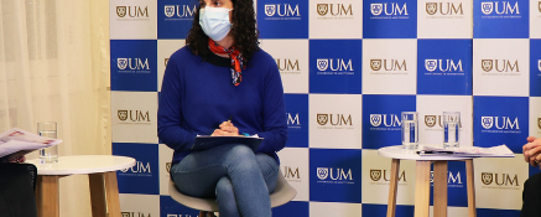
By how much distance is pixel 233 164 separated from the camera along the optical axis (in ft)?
9.27

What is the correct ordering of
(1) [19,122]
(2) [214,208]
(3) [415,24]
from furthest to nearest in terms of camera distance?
1. (1) [19,122]
2. (3) [415,24]
3. (2) [214,208]

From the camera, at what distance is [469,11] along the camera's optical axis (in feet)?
11.2

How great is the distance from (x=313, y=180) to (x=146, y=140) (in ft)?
2.80

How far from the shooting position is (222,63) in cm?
319

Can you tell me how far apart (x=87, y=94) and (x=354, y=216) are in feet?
6.10

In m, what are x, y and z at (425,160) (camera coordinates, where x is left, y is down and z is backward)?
(-0.54, 0.18, -2.71)

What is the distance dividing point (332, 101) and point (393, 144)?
350 mm

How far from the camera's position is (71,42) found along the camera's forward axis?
4.58m

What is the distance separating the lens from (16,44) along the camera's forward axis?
412 centimetres

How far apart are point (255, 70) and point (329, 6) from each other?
66cm

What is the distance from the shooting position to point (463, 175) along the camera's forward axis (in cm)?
349

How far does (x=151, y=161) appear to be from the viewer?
400cm

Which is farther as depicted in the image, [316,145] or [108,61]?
[108,61]

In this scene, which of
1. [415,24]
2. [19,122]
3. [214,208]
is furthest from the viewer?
[19,122]

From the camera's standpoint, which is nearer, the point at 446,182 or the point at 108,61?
the point at 446,182

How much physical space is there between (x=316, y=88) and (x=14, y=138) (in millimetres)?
1792

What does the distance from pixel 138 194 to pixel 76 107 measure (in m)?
0.81

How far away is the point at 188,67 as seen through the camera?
125 inches

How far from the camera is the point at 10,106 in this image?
4.14 meters

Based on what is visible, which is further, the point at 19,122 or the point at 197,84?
the point at 19,122

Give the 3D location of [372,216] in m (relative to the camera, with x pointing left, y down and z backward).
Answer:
(-0.47, 0.50, -3.67)

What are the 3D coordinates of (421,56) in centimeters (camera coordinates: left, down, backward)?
(-68, -23, -350)
